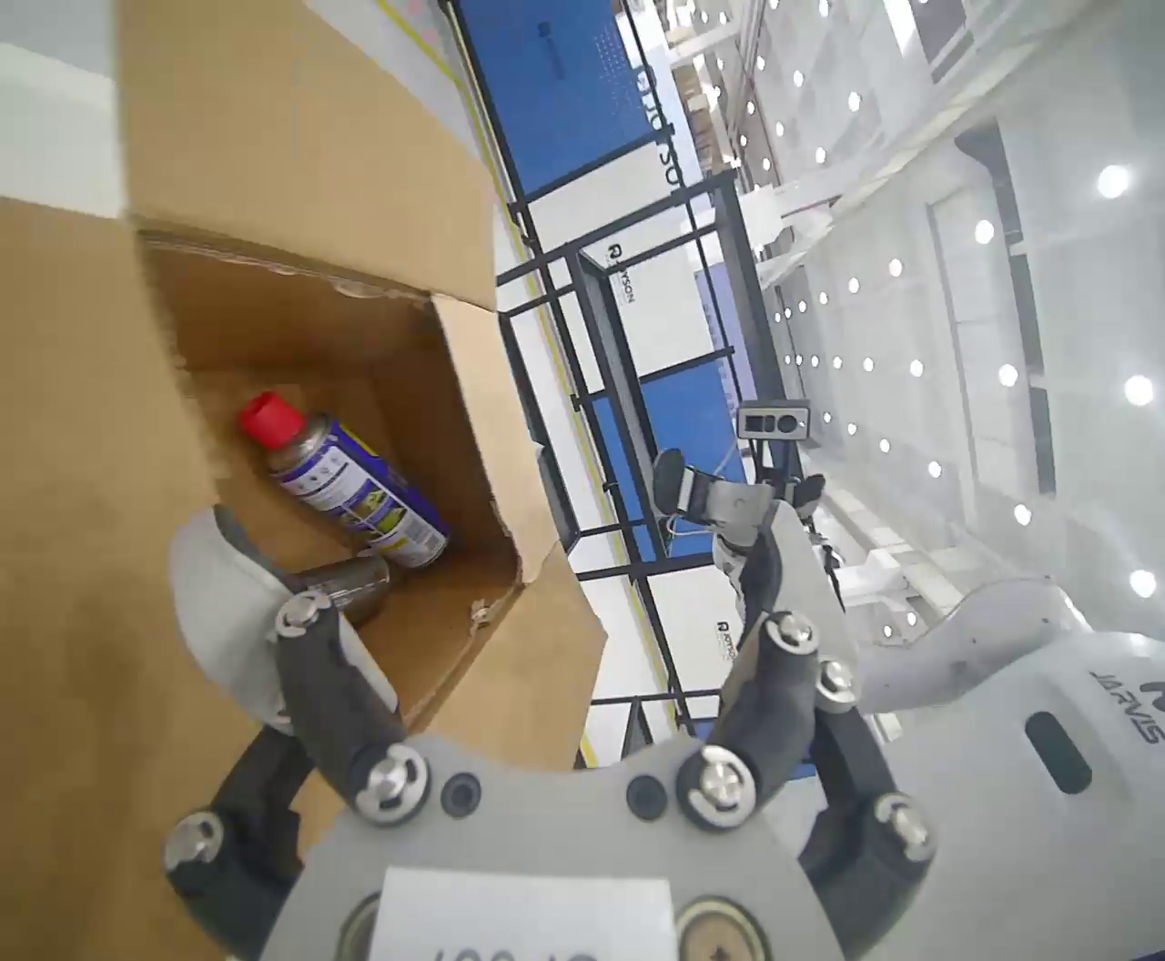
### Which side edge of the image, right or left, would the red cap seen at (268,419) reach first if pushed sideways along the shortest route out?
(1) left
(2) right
(1) left

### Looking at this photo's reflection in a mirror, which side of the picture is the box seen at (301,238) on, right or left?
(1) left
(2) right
(2) right

